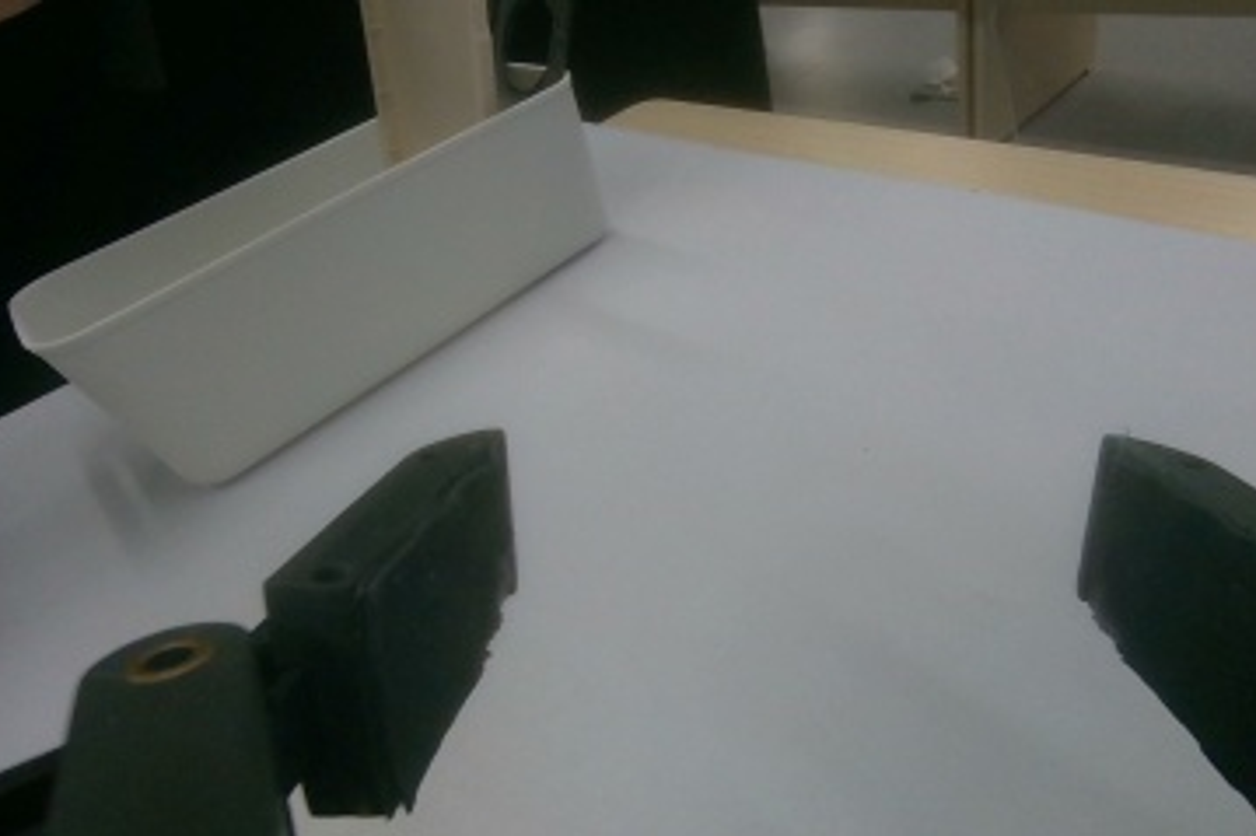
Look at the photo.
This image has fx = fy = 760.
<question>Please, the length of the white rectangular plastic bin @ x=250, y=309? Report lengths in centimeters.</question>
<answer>Somewhere around 25.6 cm.</answer>
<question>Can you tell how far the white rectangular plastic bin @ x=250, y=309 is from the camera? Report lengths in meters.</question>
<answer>Maybe 0.335 m.</answer>
